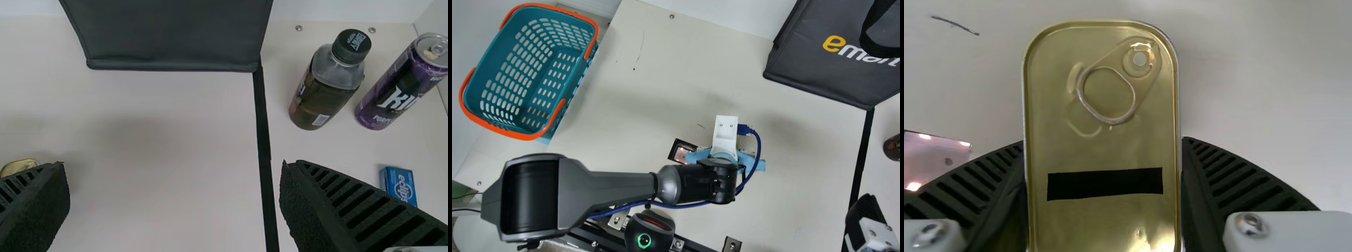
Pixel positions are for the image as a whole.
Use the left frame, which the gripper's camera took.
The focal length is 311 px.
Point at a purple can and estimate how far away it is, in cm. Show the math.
Pixel: (405, 80)
Endpoints: (390, 65), (418, 98)
Apparent span = sqrt((418 - 390)^2 + (98 - 65)^2) = 43 px
True span: about 5.7 cm
Depth = focal length * true span / apparent span = 311 * 5.7 / 43 = 41.2 cm
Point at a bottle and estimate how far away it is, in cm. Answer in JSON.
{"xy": [325, 83], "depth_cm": 39.0}
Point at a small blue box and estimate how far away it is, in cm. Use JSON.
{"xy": [399, 184], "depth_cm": 43.7}
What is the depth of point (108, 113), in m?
0.505
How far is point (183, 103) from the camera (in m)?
0.514
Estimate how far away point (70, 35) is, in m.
0.575
